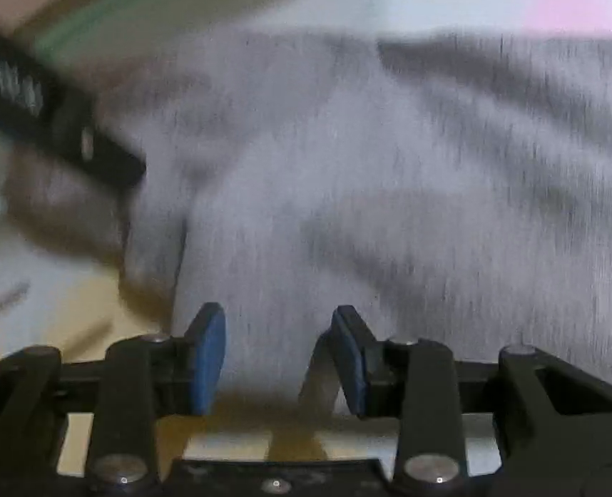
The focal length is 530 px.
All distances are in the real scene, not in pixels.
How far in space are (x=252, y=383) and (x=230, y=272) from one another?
49 mm

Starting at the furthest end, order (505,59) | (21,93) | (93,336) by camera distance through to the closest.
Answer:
(505,59)
(93,336)
(21,93)

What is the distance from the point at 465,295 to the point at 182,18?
0.538 m

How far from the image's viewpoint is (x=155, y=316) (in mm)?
229

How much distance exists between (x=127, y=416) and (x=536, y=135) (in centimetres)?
23.2

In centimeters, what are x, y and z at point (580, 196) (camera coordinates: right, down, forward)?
(11.8, -2.0, 20.4)

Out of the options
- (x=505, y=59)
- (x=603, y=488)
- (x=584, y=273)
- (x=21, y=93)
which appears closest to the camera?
(x=603, y=488)

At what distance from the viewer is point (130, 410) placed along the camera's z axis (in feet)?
0.231

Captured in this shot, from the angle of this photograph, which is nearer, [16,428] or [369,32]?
[16,428]

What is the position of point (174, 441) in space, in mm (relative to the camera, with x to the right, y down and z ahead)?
(-46, 71, 179)

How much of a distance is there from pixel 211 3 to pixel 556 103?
0.473m

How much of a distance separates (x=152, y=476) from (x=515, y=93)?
0.270 metres

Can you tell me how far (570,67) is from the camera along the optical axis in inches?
10.35

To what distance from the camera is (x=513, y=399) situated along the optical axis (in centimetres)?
8.0

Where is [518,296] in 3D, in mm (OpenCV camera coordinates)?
(72, 17, 169)

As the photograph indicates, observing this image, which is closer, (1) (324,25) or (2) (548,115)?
(2) (548,115)

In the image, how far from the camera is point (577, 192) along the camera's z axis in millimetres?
206

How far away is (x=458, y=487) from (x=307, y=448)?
11.6 centimetres

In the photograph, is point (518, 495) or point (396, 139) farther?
point (396, 139)

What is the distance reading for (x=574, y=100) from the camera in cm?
24.7

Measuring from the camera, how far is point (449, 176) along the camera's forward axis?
0.773ft

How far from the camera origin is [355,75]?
31.7cm

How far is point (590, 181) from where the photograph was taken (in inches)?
8.17
